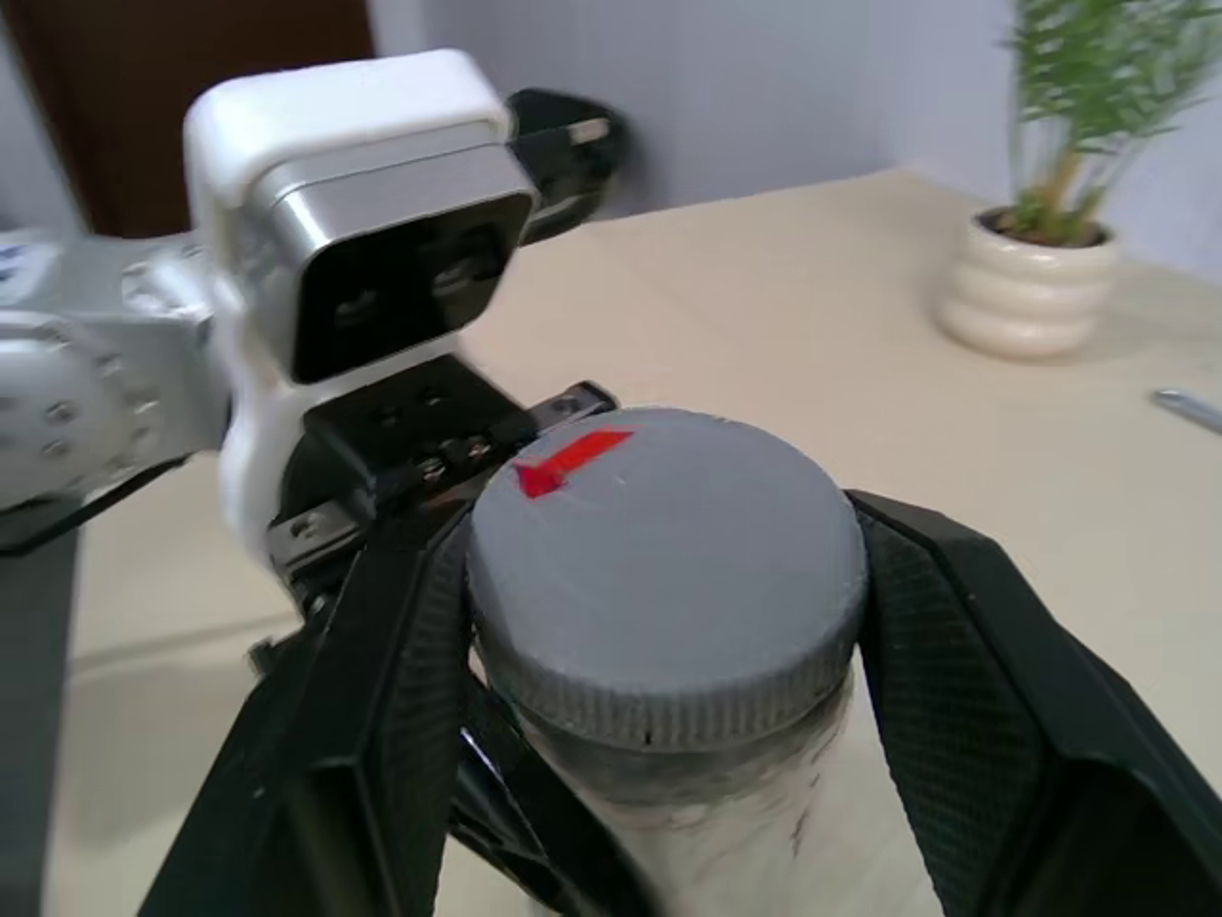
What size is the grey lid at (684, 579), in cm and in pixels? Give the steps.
True span ≈ 4.5 cm
Edges: (470, 579), (865, 579)
Span in pixels = 865 − 470 = 395 px
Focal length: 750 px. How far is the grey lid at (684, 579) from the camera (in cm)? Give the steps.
Distance = focal length × true span ÷ span in pixels = 750 × 4.5 ÷ 395 = 8.5 cm
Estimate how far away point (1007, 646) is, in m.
0.06
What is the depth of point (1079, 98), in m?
0.41
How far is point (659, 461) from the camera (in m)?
0.10
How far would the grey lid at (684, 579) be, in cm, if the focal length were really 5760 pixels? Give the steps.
Distance = focal length × true span ÷ span in pixels = 5760 × 4.5 ÷ 395 = 65.6 cm
